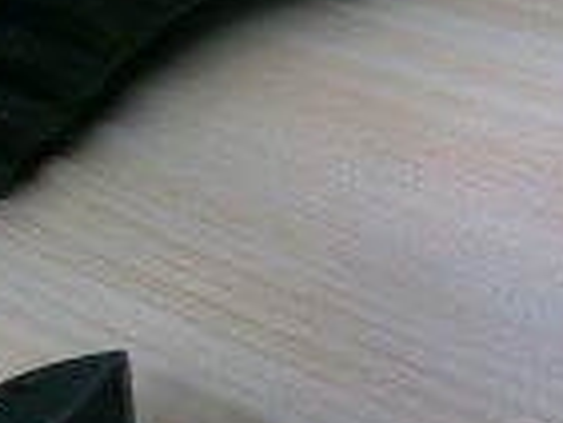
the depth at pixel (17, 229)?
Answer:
12.9 cm
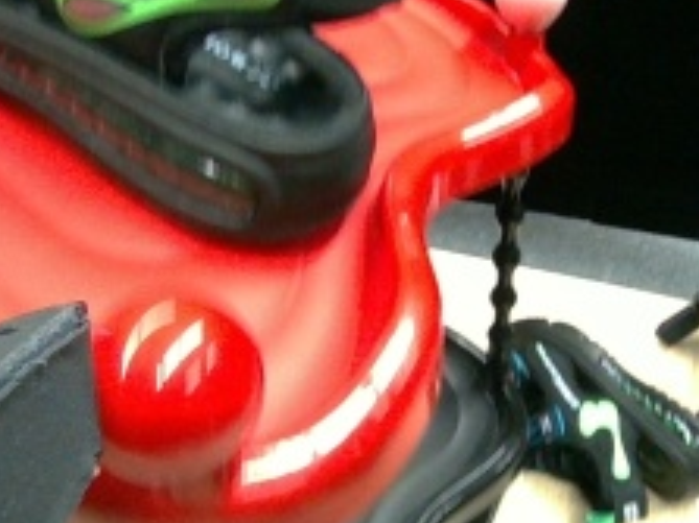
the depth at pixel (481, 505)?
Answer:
36.9 cm
